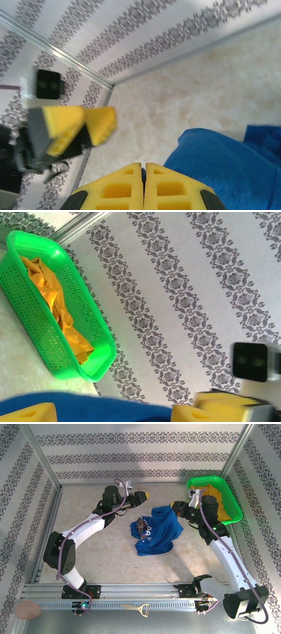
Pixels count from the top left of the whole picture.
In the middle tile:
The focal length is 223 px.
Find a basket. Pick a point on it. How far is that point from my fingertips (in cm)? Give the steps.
Where the fingertips would meet: at (113, 415), depth ≈ 9.4 cm
Basket: at (48, 318), depth ≈ 44.5 cm
Ahead = object depth − fingertip depth = 44.5 − 9.4 = 35.1 cm
Right of the fingertips ≈ -12.7 cm
Down from the fingertips ≈ -6.6 cm
Straight-line distance = √(ahead² + right² + down²) = √(35.1² + (-12.7)² + (-6.6)²) = 37.9 cm
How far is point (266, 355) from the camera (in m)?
0.223
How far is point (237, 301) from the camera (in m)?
0.578
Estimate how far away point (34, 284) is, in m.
0.434
